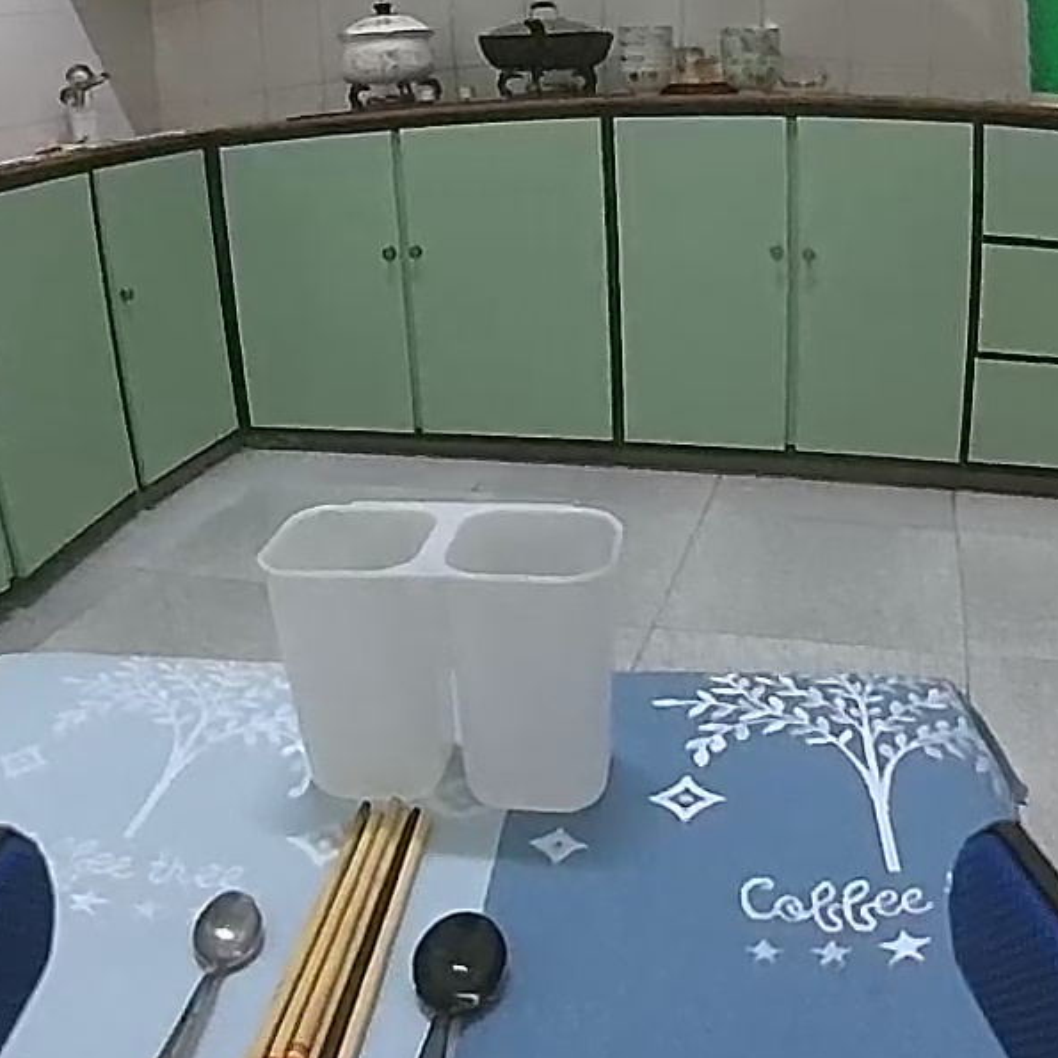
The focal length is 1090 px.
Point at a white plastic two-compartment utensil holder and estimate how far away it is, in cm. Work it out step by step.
Pixel: (425, 628)
Endpoints: (278, 641), (614, 662)
Apparent size = sqrt((614 - 278)**2 + (662 - 641)**2) = 337 px
True size ~ 14.4 cm
Distance = focal length * true size / apparent size = 1090 * 14.4 / 337 = 46.6 cm
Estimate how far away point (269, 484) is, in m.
2.379
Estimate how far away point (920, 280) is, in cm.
196.0
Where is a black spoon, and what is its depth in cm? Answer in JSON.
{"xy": [464, 957], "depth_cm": 38.2}
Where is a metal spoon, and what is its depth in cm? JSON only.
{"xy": [228, 932], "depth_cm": 40.4}
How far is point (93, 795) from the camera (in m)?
0.502
